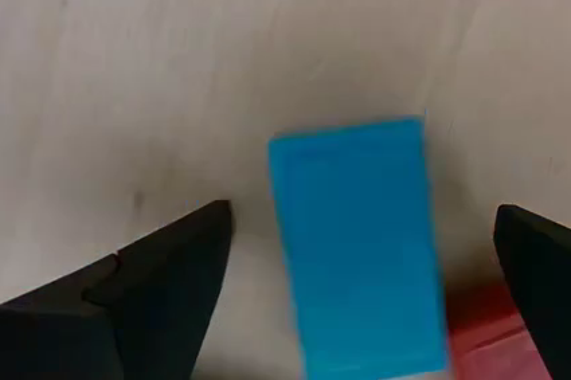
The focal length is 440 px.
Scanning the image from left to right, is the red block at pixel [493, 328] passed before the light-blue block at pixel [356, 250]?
no
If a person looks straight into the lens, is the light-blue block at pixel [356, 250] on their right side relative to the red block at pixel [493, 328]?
yes
